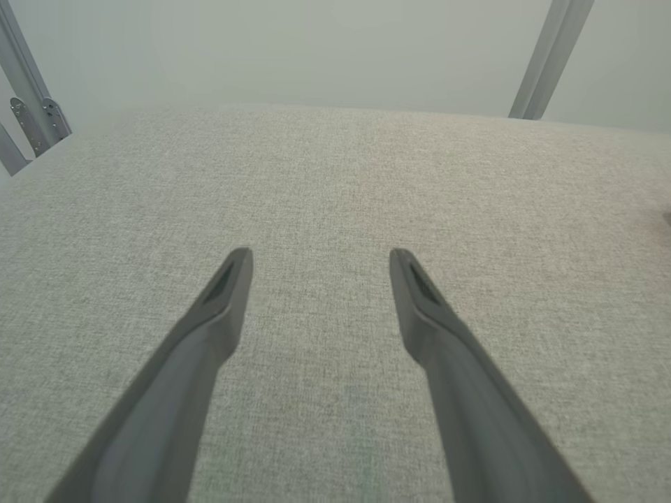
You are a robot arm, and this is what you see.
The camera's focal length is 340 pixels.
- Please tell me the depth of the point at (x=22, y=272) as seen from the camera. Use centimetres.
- 18.5 centimetres
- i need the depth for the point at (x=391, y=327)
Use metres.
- 0.172 metres
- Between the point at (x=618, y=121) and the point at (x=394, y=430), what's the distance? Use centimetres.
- 83.0 centimetres
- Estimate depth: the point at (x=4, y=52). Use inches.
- 21.6 inches
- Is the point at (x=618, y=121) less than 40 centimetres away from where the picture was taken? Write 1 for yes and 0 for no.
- 0
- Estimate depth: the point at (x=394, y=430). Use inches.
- 5.6 inches
